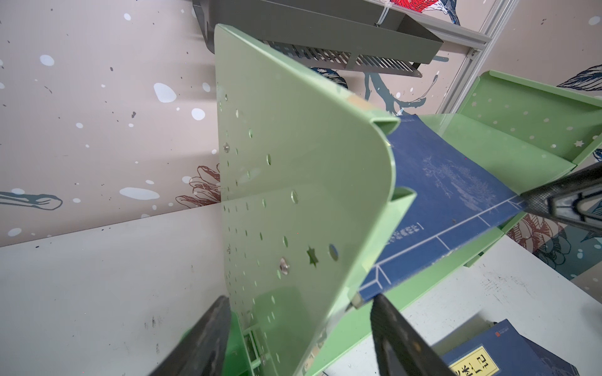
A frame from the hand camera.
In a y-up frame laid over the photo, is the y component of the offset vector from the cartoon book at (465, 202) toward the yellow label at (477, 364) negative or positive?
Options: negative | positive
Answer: negative
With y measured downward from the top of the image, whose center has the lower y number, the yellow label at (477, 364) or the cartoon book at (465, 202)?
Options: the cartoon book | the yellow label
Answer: the cartoon book
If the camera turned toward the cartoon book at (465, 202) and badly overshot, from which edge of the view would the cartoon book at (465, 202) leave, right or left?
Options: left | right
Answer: left
